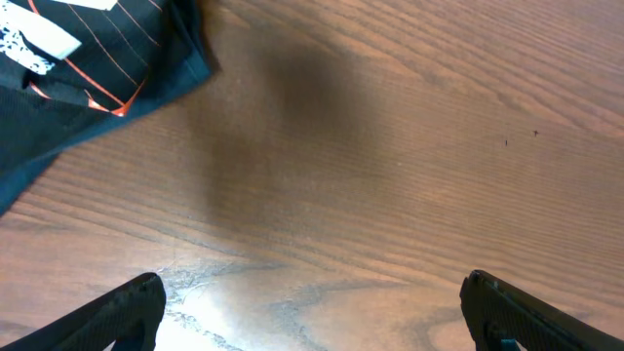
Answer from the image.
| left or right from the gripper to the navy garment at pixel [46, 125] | Left |
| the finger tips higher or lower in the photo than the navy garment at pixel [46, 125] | Lower |
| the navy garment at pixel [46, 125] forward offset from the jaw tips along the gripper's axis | 84 mm |
